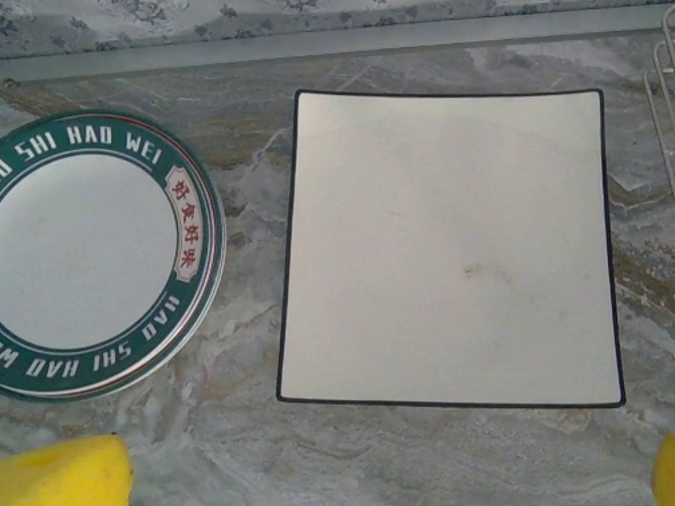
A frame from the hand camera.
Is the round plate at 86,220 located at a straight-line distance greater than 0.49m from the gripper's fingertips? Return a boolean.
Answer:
false
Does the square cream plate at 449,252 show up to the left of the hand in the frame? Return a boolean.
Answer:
false
